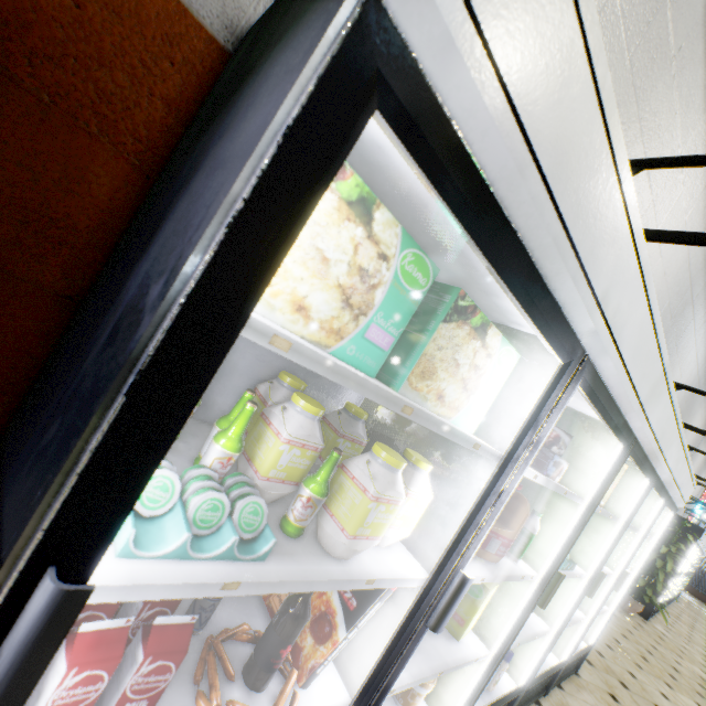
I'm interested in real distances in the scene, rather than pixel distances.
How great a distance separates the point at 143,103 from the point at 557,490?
1955 millimetres

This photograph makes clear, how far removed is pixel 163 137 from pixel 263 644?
57.8 inches

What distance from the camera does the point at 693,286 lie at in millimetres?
4359

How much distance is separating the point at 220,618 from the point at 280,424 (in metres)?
0.69

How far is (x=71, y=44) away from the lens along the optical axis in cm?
89

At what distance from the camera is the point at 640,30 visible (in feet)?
6.91

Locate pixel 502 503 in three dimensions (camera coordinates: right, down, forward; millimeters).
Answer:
(452, 455, 1067)

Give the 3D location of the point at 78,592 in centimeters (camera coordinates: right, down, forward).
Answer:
(-31, 27, 40)

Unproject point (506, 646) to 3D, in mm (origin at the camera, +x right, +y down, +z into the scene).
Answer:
(742, 1418, 1703)

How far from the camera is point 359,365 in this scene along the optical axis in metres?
0.76

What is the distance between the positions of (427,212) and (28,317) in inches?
45.5

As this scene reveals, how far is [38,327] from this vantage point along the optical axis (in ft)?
3.43

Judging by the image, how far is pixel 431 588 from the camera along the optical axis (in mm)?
999

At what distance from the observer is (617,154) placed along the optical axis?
0.72 meters

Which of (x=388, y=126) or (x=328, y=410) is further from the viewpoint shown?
(x=328, y=410)

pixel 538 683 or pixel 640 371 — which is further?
pixel 538 683

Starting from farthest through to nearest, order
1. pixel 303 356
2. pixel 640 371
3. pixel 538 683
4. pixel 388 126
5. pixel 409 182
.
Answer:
pixel 538 683 → pixel 640 371 → pixel 409 182 → pixel 303 356 → pixel 388 126

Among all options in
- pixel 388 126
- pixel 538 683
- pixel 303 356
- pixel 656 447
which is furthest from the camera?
pixel 538 683

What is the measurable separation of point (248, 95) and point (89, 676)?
104 centimetres

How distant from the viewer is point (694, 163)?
1.76 m

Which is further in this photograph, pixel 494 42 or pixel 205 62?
pixel 205 62

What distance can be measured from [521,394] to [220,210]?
1017mm

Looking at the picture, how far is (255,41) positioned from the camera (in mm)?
820
